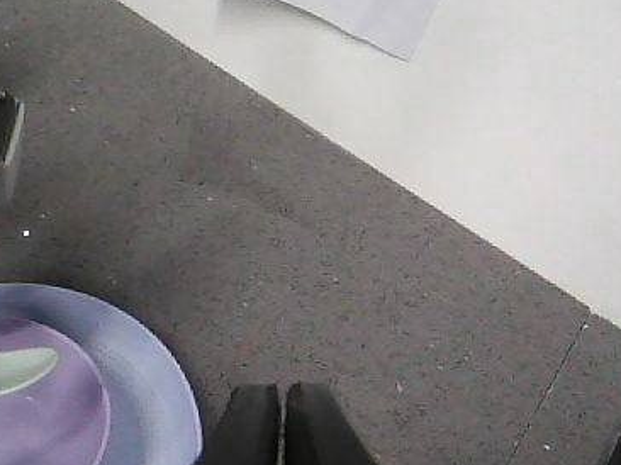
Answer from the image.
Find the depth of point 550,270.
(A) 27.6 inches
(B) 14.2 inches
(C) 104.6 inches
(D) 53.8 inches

A

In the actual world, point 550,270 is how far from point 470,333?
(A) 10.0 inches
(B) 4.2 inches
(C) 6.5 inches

B

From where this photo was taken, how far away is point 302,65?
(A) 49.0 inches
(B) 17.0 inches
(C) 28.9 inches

C

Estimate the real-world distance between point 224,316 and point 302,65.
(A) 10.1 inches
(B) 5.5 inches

A

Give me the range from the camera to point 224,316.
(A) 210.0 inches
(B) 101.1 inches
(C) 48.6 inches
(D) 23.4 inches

D

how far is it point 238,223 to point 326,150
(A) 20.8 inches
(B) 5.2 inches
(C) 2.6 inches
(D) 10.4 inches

B

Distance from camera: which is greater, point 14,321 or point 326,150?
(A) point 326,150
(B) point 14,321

A

